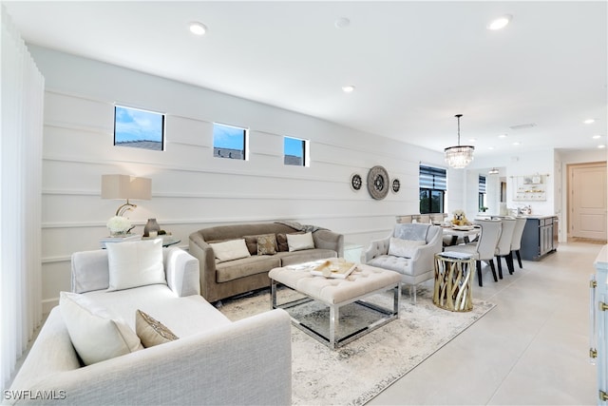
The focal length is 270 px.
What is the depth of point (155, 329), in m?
1.167
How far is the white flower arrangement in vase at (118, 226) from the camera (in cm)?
288.7
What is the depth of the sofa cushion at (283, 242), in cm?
419.5
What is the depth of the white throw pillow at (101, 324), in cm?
100.1
